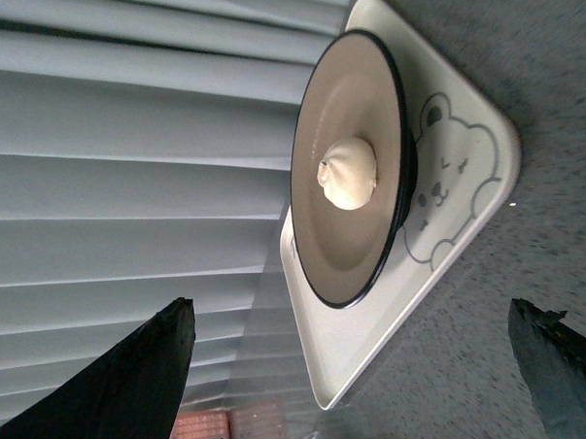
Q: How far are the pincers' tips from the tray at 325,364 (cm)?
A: That's about 38.1 centimeters.
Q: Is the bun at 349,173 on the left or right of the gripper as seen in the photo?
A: For the bun at 349,173, it's right.
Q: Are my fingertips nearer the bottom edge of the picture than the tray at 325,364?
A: No.
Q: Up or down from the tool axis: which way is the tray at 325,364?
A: For pointing at the tray at 325,364, the required vertical shift in the gripper's frame is down.
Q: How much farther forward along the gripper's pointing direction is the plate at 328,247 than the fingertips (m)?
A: Around 0.236 meters to go.
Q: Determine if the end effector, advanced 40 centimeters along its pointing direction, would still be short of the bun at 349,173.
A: no
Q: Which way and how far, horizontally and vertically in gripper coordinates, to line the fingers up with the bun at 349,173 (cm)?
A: In the gripper's own frame, pointing the fingers straight at the bun at 349,173 calls for a shift of 2.2 centimeters to the right and 4.9 centimeters down.
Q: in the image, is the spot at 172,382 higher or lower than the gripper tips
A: In the image, the spot at 172,382 appears lower than the gripper tips.
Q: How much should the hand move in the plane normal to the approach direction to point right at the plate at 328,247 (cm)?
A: Move the gripper 0.9 centimeters to the right and 13.7 centimeters down.
